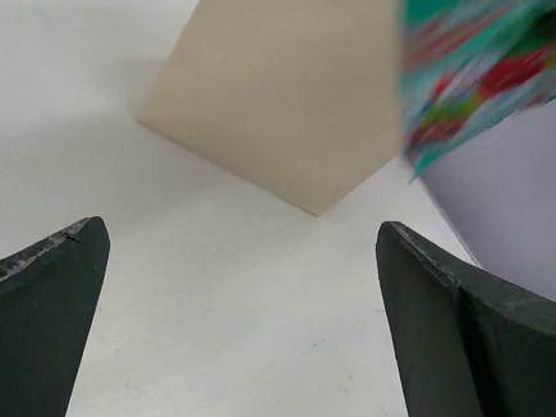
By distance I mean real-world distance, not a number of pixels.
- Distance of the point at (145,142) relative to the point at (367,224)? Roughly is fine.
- 32 cm.
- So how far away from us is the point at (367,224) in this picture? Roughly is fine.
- 70 cm.
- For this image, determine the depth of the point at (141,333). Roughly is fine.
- 46 cm.
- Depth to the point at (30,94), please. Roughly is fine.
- 51 cm.
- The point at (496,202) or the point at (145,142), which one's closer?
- The point at (145,142).
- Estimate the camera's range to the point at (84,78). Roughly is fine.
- 56 cm.
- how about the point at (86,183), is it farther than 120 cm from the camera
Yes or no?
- No.
